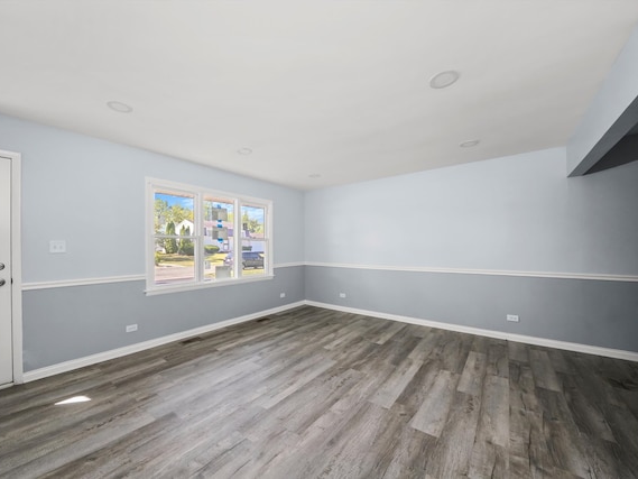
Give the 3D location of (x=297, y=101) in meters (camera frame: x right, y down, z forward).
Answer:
(-0.20, -1.24, 2.31)

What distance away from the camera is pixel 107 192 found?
3004mm

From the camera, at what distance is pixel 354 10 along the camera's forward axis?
4.69ft

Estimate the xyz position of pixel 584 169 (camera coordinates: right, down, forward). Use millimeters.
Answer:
(3149, -829, 3251)

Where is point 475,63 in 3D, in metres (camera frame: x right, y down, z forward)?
(1.10, -1.25, 1.89)

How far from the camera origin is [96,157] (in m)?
2.92

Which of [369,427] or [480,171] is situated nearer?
[369,427]

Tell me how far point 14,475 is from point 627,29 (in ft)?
14.9

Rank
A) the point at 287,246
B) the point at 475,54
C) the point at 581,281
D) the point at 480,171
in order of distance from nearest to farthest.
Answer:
the point at 475,54
the point at 581,281
the point at 480,171
the point at 287,246

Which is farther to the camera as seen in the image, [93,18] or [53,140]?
[53,140]

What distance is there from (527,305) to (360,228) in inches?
111

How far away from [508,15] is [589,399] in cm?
311

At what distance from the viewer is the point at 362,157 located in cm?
386

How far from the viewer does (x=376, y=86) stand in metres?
2.13

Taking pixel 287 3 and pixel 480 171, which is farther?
pixel 480 171

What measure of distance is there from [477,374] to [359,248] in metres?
2.85

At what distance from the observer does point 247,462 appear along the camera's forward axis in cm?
161

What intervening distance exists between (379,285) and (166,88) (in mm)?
4339

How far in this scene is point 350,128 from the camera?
289 cm

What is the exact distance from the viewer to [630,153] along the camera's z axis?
125 inches

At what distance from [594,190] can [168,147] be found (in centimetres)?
546

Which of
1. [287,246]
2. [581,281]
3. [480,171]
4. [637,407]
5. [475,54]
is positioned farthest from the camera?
[287,246]

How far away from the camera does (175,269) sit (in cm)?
371
